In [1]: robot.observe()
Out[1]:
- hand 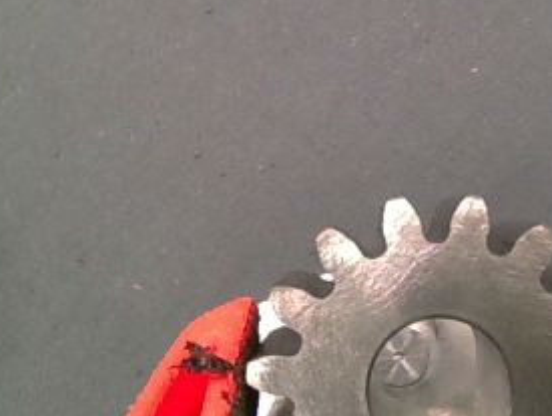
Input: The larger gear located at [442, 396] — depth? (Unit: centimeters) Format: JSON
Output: {"estimate_cm": 8.7}
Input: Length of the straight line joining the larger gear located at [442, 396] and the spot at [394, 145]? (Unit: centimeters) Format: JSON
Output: {"estimate_cm": 8.9}
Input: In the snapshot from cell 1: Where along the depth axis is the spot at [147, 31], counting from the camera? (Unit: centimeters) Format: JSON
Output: {"estimate_cm": 17.6}
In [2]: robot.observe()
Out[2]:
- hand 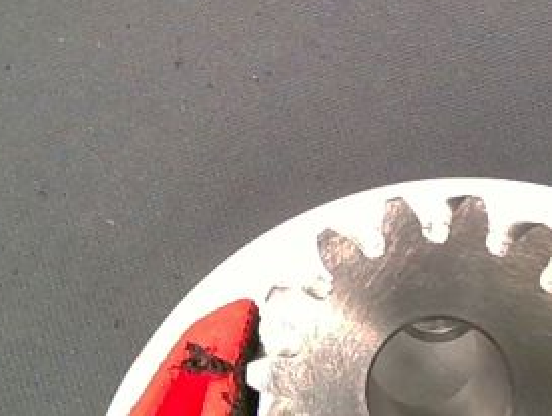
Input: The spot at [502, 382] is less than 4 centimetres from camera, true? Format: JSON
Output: {"estimate": false}
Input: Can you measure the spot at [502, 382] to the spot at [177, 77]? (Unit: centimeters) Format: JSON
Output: {"estimate_cm": 8.7}
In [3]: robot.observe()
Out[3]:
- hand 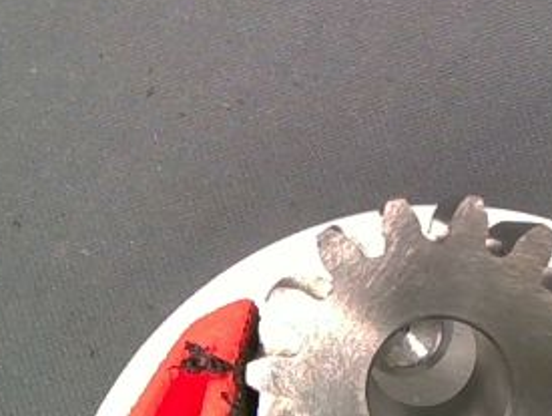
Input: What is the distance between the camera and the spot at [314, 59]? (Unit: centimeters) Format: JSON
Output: {"estimate_cm": 14.1}
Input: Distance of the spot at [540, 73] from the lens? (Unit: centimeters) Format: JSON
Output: {"estimate_cm": 13.6}
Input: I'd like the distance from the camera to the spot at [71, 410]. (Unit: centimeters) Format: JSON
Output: {"estimate_cm": 15.1}
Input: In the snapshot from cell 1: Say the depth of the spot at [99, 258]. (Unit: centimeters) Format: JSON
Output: {"estimate_cm": 17.8}
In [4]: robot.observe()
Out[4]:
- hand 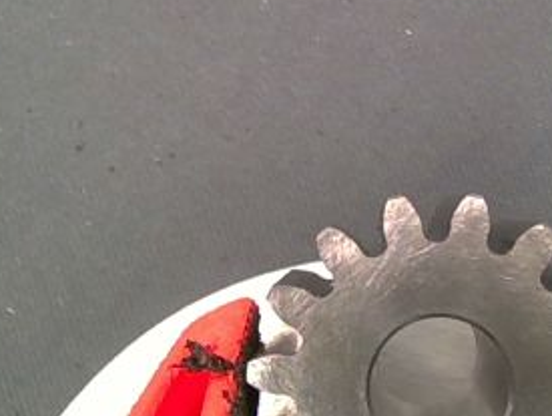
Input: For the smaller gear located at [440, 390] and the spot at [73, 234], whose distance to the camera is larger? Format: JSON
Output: {"estimate": "spot at [73, 234]"}
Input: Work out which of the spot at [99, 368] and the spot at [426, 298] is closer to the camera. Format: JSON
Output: {"estimate": "spot at [426, 298]"}
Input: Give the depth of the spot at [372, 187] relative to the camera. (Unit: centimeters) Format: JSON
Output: {"estimate_cm": 14.3}
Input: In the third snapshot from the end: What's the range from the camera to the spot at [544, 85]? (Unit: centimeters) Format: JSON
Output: {"estimate_cm": 13.6}
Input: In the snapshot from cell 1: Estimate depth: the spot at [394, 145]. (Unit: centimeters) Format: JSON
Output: {"estimate_cm": 16.9}
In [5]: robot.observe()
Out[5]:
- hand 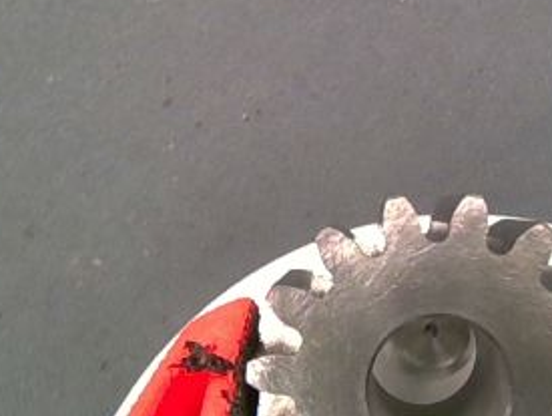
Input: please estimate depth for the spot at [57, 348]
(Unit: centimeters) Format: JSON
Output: {"estimate_cm": 14.8}
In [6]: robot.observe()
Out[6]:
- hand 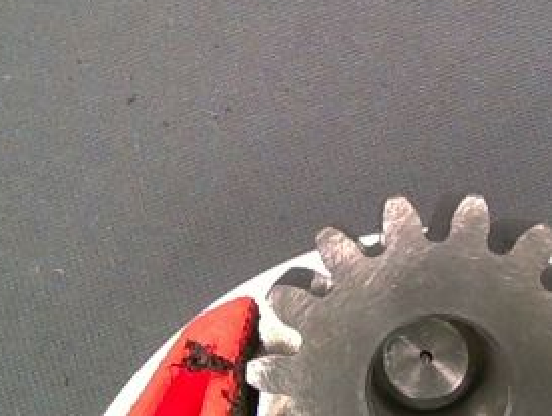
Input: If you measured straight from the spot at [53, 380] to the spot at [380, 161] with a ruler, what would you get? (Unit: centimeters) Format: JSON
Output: {"estimate_cm": 6.7}
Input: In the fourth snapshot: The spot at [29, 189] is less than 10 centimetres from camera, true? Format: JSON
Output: {"estimate": false}
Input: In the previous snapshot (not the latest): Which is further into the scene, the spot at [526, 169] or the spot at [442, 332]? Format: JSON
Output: {"estimate": "spot at [526, 169]"}
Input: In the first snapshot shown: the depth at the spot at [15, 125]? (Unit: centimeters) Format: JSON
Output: {"estimate_cm": 18.0}
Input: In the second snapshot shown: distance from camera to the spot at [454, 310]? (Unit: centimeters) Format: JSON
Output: {"estimate_cm": 8.0}
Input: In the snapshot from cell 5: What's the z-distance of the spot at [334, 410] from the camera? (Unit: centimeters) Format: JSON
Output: {"estimate_cm": 8.2}
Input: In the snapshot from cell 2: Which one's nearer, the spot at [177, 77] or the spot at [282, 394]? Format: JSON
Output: {"estimate": "spot at [282, 394]"}
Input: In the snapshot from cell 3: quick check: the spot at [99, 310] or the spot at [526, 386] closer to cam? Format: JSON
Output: {"estimate": "spot at [526, 386]"}
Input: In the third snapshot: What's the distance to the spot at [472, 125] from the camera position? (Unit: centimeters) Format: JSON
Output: {"estimate_cm": 13.9}
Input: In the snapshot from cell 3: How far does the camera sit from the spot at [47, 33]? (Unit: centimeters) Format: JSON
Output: {"estimate_cm": 14.7}
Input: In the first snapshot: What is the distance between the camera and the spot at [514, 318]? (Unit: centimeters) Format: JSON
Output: {"estimate_cm": 8.1}
